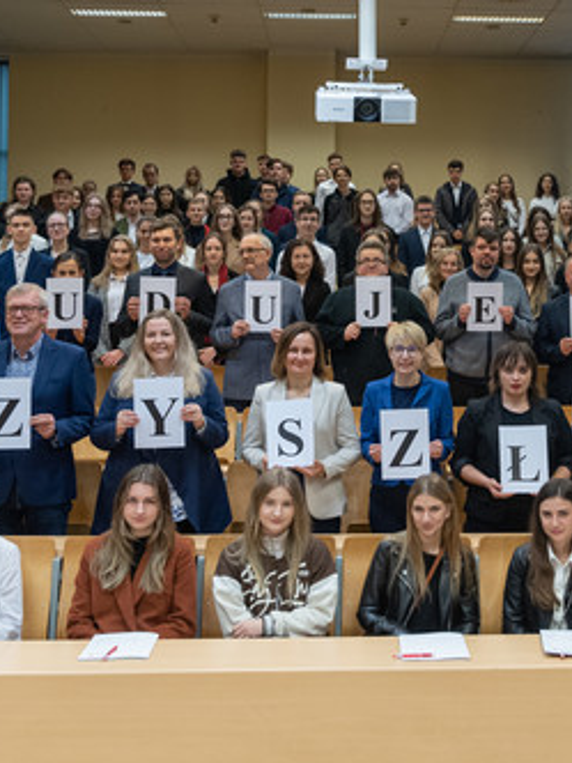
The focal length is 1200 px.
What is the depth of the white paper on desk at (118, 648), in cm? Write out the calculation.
Edge pixels: (83, 648), (155, 645)
Real size ≈ 18.1 cm
Apparent size = √((155 − 83)² + (648 − 645)²) = 72 px
Distance = focal length × real size ÷ apparent size = 1200 × 18.1 ÷ 72 = 301.7 cm
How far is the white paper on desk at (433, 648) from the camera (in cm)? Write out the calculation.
Edge pixels: (397, 646), (468, 647)
Real size ≈ 17.5 cm
Apparent size = √((468 − 397)² + (647 − 646)²) = 71 px
Distance = focal length × real size ÷ apparent size = 1200 × 17.5 ÷ 71 = 295.8 cm
